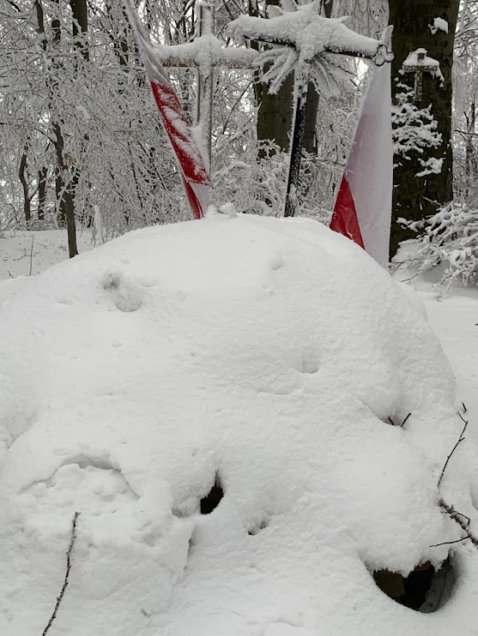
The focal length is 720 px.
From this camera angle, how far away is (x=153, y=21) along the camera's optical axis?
682 cm

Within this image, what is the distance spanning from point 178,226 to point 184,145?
1.69 ft

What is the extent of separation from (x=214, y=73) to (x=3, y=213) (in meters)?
17.2

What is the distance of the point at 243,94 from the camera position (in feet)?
31.7

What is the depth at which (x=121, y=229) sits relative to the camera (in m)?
7.12

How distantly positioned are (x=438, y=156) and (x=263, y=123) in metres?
2.47

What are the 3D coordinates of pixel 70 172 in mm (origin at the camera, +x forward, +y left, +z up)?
(6126, 1422, 1240)

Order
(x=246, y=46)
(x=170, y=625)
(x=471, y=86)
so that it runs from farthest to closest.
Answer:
1. (x=471, y=86)
2. (x=246, y=46)
3. (x=170, y=625)

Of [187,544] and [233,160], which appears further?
[233,160]

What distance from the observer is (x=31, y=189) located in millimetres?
22482

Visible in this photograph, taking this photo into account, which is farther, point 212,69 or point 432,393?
point 212,69

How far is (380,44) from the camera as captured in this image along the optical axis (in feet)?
9.07

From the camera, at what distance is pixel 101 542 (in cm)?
148

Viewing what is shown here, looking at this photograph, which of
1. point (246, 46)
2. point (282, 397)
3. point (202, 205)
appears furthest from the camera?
point (246, 46)

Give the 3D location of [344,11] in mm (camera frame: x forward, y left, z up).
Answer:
(6631, -1002, 2918)

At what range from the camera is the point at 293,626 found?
1442 mm

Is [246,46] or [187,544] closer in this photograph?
[187,544]

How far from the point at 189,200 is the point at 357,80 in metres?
7.69

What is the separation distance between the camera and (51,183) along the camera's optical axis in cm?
703

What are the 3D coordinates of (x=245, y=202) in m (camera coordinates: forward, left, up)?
(6.35, -0.06, 1.03)

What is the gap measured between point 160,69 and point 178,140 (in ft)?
1.03

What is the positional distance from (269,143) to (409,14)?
2.08 m

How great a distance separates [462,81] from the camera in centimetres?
1183
